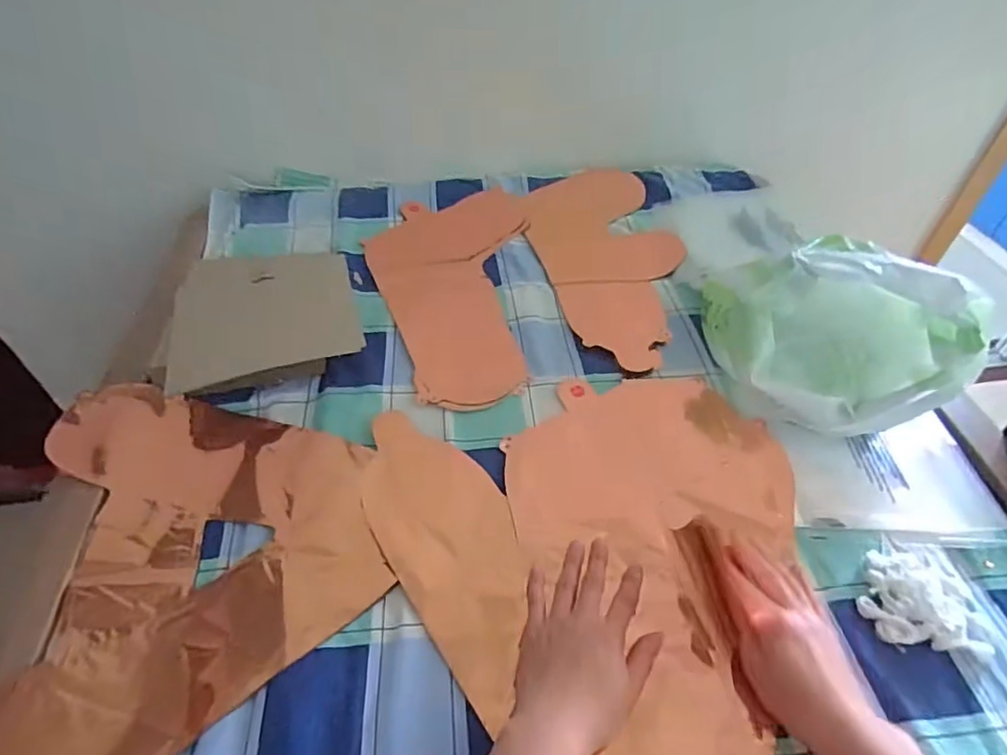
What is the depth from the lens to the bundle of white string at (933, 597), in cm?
45.5
